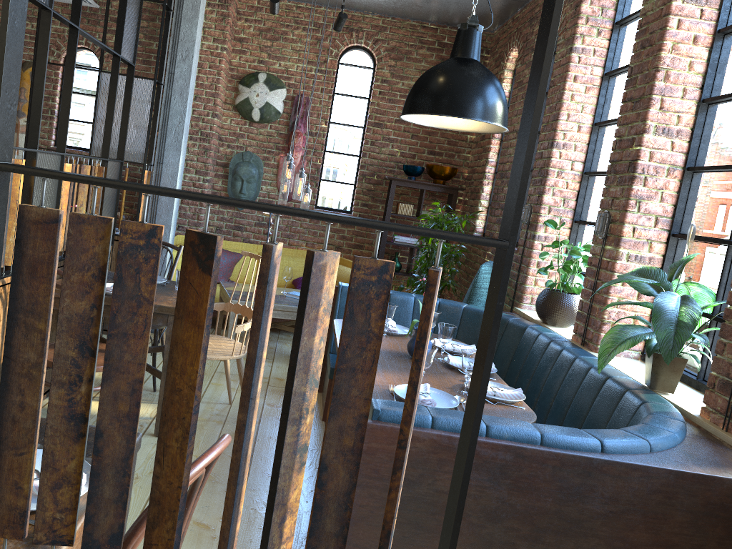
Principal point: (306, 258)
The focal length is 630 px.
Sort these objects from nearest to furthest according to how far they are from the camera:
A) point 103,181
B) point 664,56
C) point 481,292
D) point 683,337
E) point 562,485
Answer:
point 103,181 < point 562,485 < point 683,337 < point 664,56 < point 481,292

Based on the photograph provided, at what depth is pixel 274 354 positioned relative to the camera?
5349mm

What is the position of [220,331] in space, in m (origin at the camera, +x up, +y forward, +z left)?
(-0.65, 5.59, 0.76)

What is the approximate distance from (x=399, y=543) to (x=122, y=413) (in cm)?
133

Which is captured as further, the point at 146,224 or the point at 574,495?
the point at 574,495

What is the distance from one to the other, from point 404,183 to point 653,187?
3304 mm

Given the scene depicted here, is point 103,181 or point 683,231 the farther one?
point 683,231

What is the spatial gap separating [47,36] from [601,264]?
3063 millimetres

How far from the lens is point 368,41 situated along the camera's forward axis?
21.6ft

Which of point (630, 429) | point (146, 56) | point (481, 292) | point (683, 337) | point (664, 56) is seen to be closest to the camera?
point (630, 429)

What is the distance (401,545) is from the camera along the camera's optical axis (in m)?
1.94

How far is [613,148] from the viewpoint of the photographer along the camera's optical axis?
3490mm

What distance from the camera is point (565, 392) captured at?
314 centimetres

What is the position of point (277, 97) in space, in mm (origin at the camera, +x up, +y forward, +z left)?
(1672, 6556, 301)

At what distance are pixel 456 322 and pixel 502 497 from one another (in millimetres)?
2388

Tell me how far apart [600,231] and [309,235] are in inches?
149

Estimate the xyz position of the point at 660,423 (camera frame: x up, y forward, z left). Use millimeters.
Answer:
(-587, 2235, -1257)

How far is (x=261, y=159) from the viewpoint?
6.74 metres

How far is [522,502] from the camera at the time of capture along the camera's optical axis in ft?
6.31

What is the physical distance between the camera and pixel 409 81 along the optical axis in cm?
665

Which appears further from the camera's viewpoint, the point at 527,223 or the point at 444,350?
the point at 527,223

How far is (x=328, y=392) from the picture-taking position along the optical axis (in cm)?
398

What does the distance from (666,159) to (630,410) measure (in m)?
1.40
